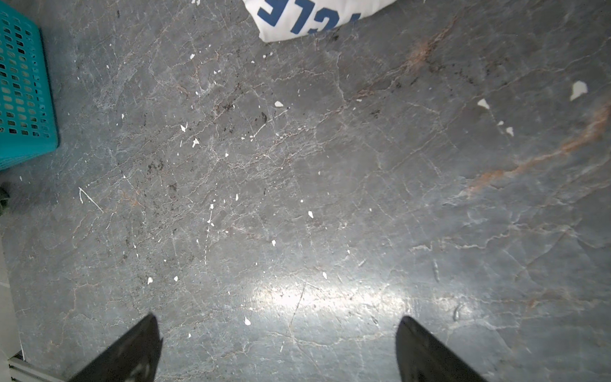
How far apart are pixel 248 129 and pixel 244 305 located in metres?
0.183

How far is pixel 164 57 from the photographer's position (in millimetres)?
267

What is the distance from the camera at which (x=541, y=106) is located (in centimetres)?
17.6

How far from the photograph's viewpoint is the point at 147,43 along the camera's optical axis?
273 mm

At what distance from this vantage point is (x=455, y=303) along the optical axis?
0.202m

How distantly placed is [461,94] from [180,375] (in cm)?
43.3

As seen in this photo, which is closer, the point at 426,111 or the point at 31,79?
the point at 426,111

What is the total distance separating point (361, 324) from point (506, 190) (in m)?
0.152

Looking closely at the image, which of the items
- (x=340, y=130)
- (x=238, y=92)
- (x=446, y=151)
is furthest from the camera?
(x=238, y=92)

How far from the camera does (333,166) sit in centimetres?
22.0

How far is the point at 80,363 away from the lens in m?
0.392

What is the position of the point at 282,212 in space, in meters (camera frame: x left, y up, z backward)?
(0.025, -0.021, -0.239)

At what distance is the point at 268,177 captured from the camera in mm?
241

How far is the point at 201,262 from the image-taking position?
0.278 metres

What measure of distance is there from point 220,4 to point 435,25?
203 millimetres

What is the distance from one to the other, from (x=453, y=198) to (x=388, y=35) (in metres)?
0.130

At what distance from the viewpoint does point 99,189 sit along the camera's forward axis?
327 mm

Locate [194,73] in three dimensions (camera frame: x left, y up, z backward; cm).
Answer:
(12.6, 12.3, -25.6)

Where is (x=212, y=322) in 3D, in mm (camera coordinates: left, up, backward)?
(115, -152, -282)

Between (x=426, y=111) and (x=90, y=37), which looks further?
(x=90, y=37)

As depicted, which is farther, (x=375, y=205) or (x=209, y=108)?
(x=209, y=108)

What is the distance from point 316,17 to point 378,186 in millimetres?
136

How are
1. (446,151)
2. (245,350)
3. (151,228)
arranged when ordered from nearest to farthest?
(446,151), (245,350), (151,228)
